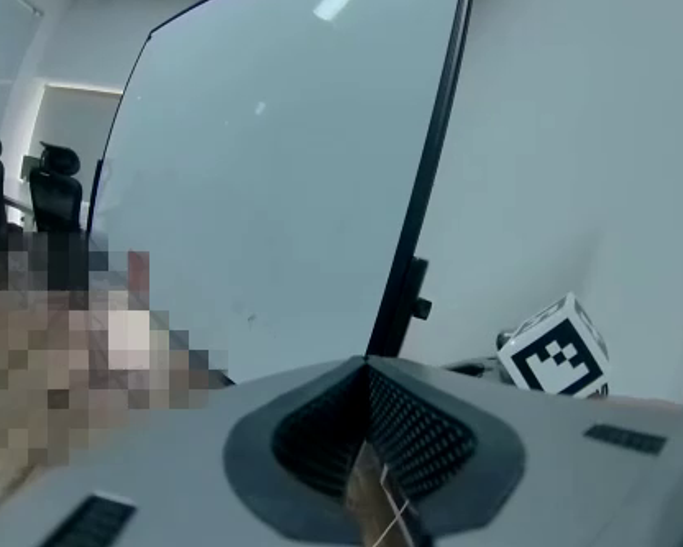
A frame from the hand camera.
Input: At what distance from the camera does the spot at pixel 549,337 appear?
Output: About 16.8 centimetres
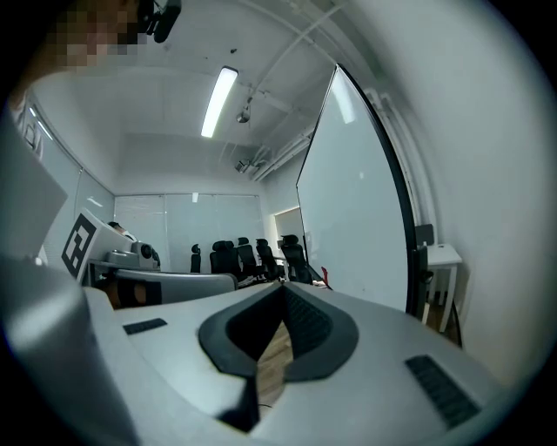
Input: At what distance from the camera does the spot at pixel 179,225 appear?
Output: About 248.6 centimetres
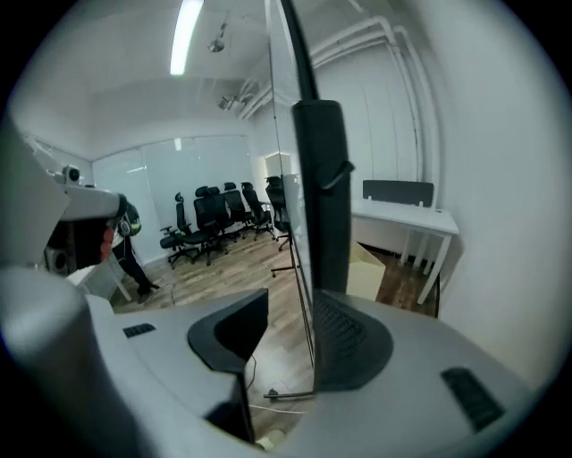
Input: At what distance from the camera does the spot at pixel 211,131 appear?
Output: About 243.7 centimetres
